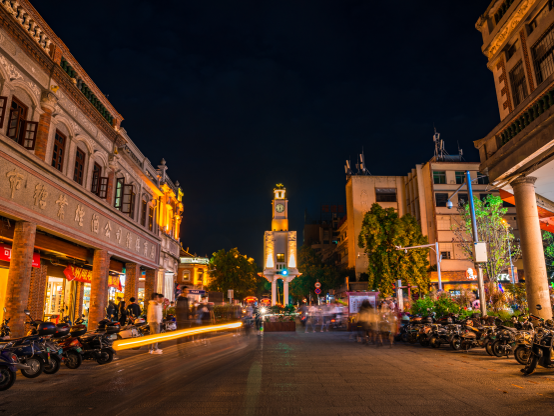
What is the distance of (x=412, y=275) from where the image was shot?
134ft

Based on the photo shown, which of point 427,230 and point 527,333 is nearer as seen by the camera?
point 527,333

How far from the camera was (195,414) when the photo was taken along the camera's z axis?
18.7 ft

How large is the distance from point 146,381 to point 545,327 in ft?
30.7

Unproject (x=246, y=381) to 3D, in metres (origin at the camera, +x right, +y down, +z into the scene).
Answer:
(-0.66, 3.68, 8.21)

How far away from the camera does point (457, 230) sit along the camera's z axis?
42.8m

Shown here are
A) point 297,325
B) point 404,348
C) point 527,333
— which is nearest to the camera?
point 527,333

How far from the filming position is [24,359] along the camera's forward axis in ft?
29.7

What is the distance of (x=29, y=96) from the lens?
49.3 ft

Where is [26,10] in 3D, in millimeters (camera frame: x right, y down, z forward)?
(-9204, -7244, 14237)

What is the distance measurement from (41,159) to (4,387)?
31.1 feet

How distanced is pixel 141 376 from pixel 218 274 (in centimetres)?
5015

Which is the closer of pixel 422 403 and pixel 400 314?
pixel 422 403

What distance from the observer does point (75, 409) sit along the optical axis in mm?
6111

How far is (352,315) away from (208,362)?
1726cm

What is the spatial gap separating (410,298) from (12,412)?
37256mm

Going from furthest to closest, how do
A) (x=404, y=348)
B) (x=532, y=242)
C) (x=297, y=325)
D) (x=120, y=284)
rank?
(x=297, y=325) > (x=120, y=284) > (x=404, y=348) > (x=532, y=242)

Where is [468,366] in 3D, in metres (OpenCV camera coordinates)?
(5.18, 4.27, 10.40)

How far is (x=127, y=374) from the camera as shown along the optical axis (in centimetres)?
956

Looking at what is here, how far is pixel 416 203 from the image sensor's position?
56298mm

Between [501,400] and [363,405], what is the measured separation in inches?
95.3

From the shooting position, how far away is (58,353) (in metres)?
9.87

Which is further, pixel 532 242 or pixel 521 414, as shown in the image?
pixel 532 242
